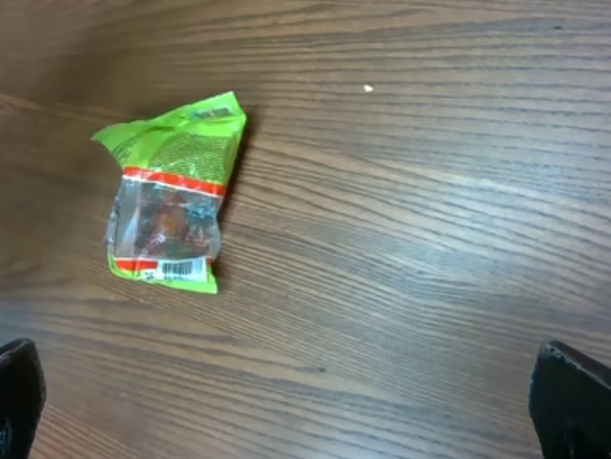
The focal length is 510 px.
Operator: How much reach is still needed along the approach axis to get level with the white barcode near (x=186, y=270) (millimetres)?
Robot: Projected onto the approach axis, the distance from the fingertips to the white barcode near (x=186, y=270) comes to 271mm.
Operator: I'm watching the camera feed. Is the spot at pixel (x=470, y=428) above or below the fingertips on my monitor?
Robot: The spot at pixel (x=470, y=428) appears below the fingertips in the picture.
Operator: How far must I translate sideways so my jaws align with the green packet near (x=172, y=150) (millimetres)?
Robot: Laterally, the green packet near (x=172, y=150) lies away from the gripper tips by 94mm left.
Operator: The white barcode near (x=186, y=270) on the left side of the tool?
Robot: yes
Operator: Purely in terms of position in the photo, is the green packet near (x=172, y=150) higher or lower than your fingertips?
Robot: The green packet near (x=172, y=150) is higher in the photo.
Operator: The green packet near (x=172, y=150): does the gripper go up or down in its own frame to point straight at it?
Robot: For pointing at the green packet near (x=172, y=150), the required vertical shift in gripper coordinates is down.
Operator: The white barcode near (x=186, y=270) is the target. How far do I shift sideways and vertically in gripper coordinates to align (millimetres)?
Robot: The sideways and vertical offset from the gripper's axis to the white barcode near (x=186, y=270) is 81mm left and 165mm down.
